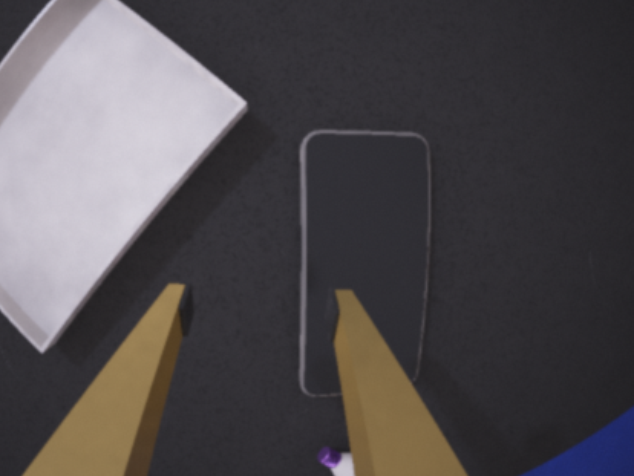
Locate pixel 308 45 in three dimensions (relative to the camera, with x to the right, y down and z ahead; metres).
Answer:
(-0.002, -0.113, 0.200)

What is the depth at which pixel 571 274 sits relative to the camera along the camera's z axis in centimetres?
25.3

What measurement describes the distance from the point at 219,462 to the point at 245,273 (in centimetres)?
14.2

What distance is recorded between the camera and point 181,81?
187 millimetres

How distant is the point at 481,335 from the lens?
0.797 feet

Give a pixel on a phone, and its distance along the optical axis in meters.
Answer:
[363,242], 0.211 meters

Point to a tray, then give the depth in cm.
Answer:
(72, 155), 18.1 cm

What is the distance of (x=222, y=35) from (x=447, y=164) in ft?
0.516

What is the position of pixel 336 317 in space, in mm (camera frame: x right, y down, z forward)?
(7, 27, 127)

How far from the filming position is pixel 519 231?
23.8cm

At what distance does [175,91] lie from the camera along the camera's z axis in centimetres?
18.8

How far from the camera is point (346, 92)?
0.207 meters

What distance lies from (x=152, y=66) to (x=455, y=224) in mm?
208

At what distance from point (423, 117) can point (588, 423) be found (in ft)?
1.159

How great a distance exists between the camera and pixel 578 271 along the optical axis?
0.254 m

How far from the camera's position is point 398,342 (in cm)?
22.3

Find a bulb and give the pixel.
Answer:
[339,464]
